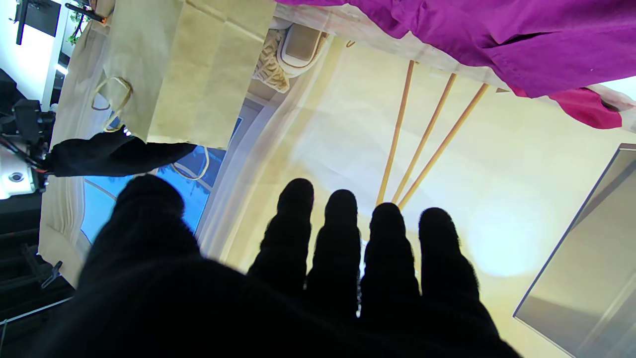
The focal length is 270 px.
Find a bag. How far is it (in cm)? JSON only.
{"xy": [189, 70], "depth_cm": 30.2}
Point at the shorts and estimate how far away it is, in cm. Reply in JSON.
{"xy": [477, 45], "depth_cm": 32.2}
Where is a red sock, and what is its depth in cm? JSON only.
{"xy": [586, 106], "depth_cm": 36.5}
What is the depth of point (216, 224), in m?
0.732
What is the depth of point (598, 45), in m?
0.220
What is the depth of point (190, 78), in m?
0.307
